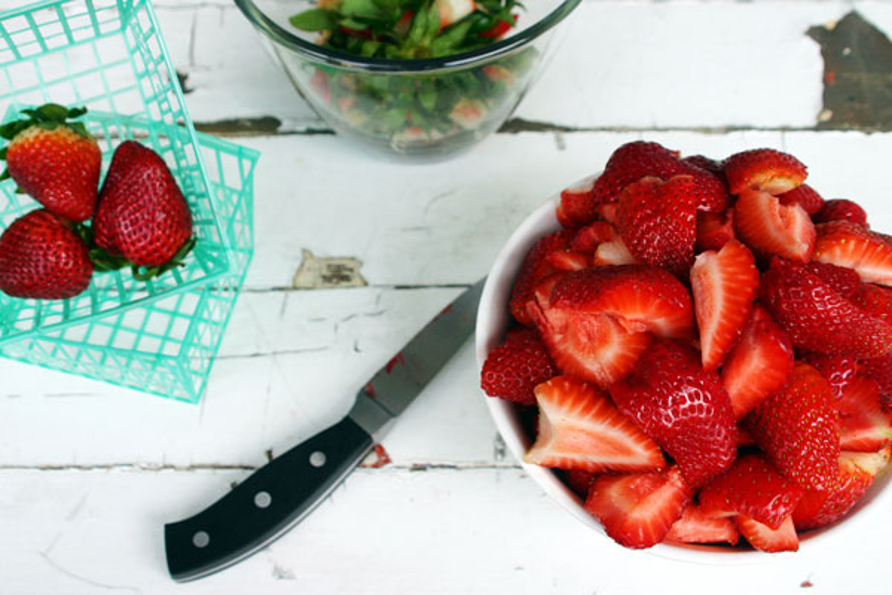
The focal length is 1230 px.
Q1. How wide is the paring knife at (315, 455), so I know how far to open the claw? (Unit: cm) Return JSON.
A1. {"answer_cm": 2.2}

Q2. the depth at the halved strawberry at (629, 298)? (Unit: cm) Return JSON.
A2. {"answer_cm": 41.6}

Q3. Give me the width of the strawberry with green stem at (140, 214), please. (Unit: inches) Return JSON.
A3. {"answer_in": 1.5}

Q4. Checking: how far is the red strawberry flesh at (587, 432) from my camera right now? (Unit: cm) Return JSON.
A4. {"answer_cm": 42.9}

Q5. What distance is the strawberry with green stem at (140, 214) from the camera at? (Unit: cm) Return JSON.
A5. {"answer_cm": 49.7}

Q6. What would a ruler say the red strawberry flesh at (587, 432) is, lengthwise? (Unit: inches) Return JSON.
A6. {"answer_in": 1.9}

